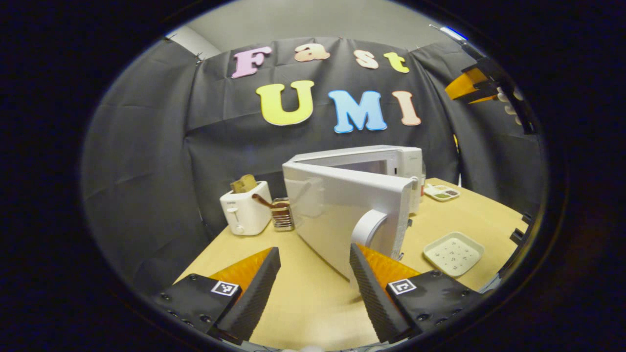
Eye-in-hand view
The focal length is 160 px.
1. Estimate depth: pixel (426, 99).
0.832 meters.
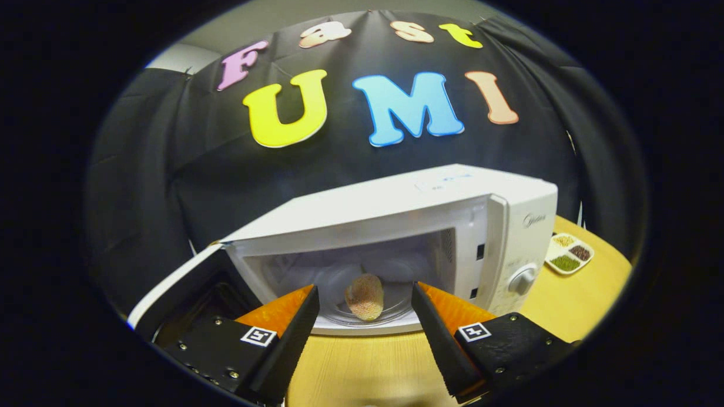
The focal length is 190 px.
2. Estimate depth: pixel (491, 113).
0.511 meters.
